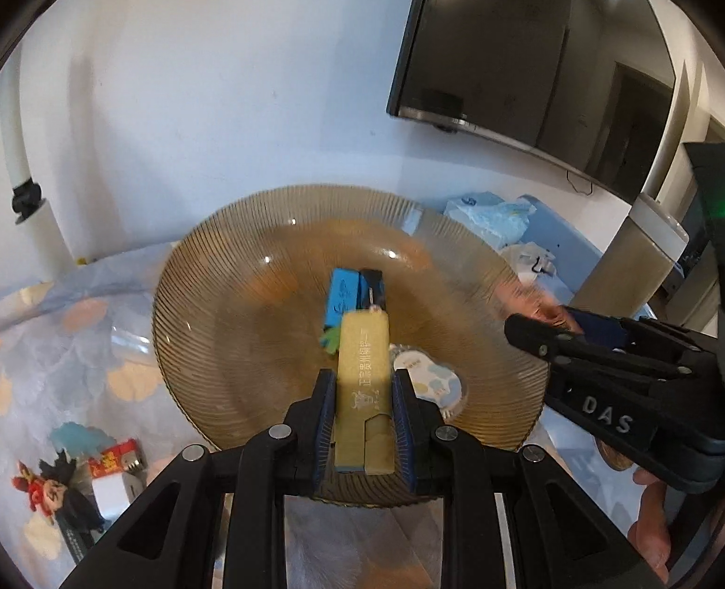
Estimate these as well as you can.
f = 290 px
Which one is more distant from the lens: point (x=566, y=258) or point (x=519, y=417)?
Point (x=566, y=258)
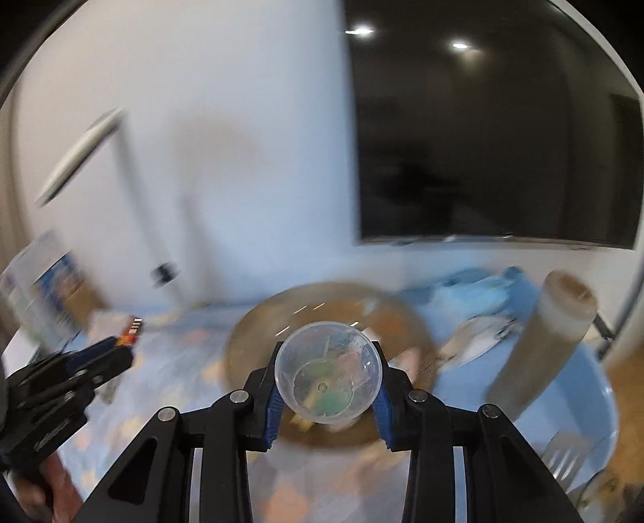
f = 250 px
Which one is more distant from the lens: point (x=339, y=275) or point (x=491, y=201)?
Point (x=339, y=275)
